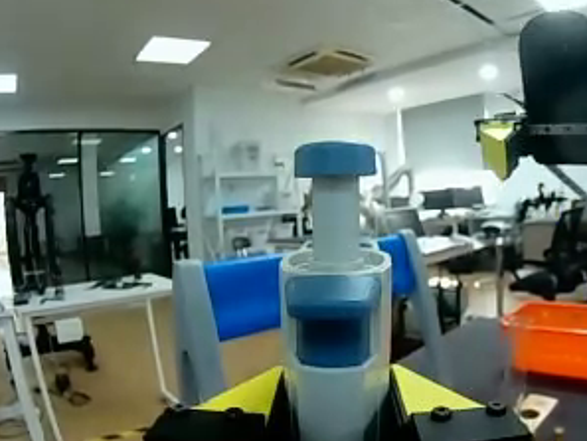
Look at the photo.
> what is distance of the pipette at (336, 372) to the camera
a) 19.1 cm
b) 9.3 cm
b
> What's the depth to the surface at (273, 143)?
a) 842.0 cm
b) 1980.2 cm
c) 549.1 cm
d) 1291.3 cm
c
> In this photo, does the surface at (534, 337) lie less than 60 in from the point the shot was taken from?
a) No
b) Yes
b
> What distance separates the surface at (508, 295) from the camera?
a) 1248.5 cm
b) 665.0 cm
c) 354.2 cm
c
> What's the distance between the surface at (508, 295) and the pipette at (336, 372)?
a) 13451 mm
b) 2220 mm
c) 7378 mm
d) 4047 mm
d
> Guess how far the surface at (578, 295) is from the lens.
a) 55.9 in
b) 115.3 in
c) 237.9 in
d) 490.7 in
b
